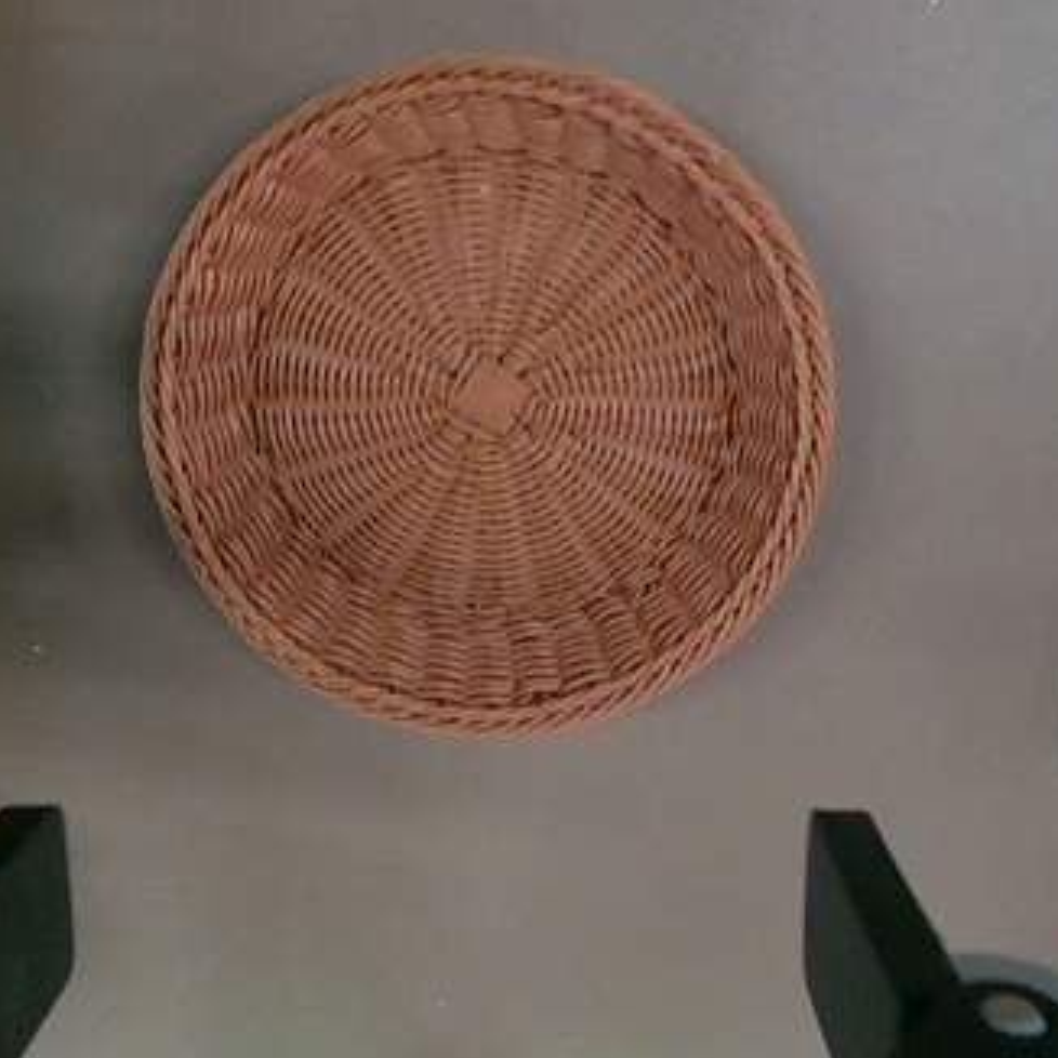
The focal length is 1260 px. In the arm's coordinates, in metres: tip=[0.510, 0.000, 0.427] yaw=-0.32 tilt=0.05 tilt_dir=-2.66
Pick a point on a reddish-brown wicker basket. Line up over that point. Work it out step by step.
Reddish-brown wicker basket: at (488, 397)
Spot straight below the gripper: (537, 360)
Gap right in the image ≈ -0.023 m
Gap up in the image ≈ -0.017 m
Image right, in the arm's axes = (cos(yaw), sin(yaw)) = (cos(-0.32), sin(-0.32)) = (0.949, -0.315)
Image up, in the arm's axes = (-sin(yaw), cos(yaw)) = (0.315, 0.949)
Move = gap right × image right + gap up × image up = -0.023 × (0.949, -0.315) + (-0.017) × (0.315, 0.949) = (-0.027, -0.009) m
Goal = tip + move = (0.510, 0.000) + (-0.027, -0.009) = (0.483, -0.009) m
Length of the move = √((-0.027)² + (-0.009)²) = 0.028 m
Lined up to begin with (within 0.02 m)? 0.028 ≥ 0.02, so no
